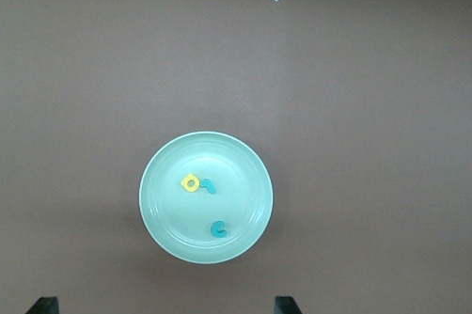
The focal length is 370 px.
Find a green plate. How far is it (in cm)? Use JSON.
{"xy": [180, 216], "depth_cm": 56.0}
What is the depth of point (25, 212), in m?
0.57
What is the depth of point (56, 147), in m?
0.57
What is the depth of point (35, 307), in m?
0.14
